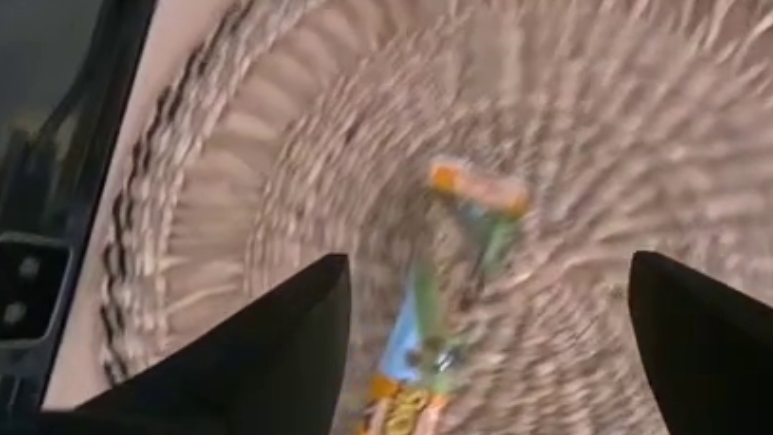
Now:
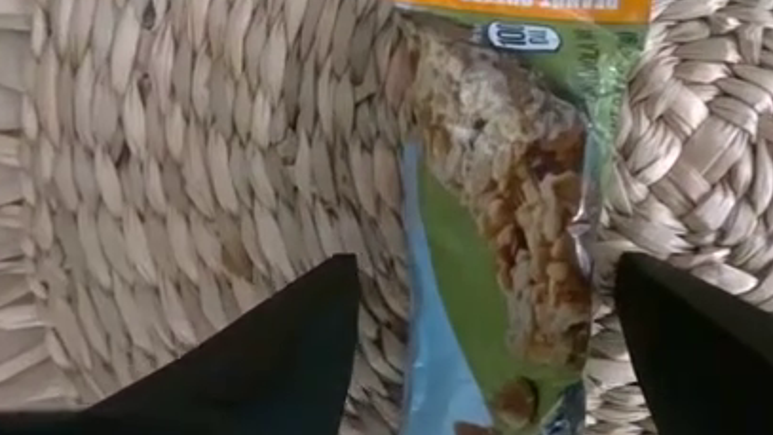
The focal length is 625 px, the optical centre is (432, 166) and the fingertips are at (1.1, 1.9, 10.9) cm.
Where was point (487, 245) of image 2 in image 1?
[436, 283]
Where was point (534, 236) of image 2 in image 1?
[458, 282]
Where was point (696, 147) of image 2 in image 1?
[538, 273]
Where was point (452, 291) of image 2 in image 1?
[422, 298]
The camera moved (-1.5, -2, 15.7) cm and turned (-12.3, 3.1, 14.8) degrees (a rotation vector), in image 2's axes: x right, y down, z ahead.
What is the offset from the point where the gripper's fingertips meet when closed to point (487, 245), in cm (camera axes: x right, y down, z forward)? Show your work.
Match in image 1: (436, 283)
Lens distortion: small
Corrected for the turn = (436, 283) rotated by (12.3, -3.1, -14.8) degrees = (415, 148)
Disparity in y = 148 - 245 = -97 px
Pixels from centre = 148 - 166 = -18 px
Depth = (focal length * move down - pixels from centre * move ahead) / disparity = (625 * (-2) - (-18) * 15.7) / (-97) = (-1250 - (-282.6)) / (-97) = -967.4 / (-97) = 10.0 cm
Right of the camera = (x - centre x) * depth / focal length = (487 - 432) * 10.0 / 625 = 0.9 cm
Down from the camera = (y - centre y) * depth / focal length = (245 - 166) * 10.0 / 625 = 1.3 cm
Offset = (right, down, depth) - fingertips = (0.9, 1.3, 10.0) - (1.1, 1.9, 10.9) = (-0.2, -0.6, -0.9) cm
Would closing now pinch that exact spot? yes
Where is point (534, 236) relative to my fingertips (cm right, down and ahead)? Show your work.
Match in image 1: (458, 282)
Lens distortion: small
Corrected for the turn = (458, 282) rotated by (12.3, -3.1, -14.8) degrees = (435, 142)
Disparity in x = 435 - 534 = -99 px
Pixels from centre = 435 - 432 = 3 px
Depth = (focal length * move right - pixels from centre * move ahead) / disparity = (625 * (-1.5) - 3 * 15.7) / (-99) = (-937.5 - 47.1) / (-99) = -984.6 / (-99) = 9.9 cm
Right of the camera = (x - centre x) * depth / focal length = (534 - 432) * 9.9 / 625 = 1.6 cm
Down from the camera = (y - centre y) * depth / focal length = (236 - 166) * 9.9 / 625 = 1.1 cm
Offset = (right, down, depth) - fingertips = (1.6, 1.1, 9.9) - (1.1, 1.9, 10.9) = (0.5, -0.8, -1.0) cm
Would closing now pinch that exact spot? maybe
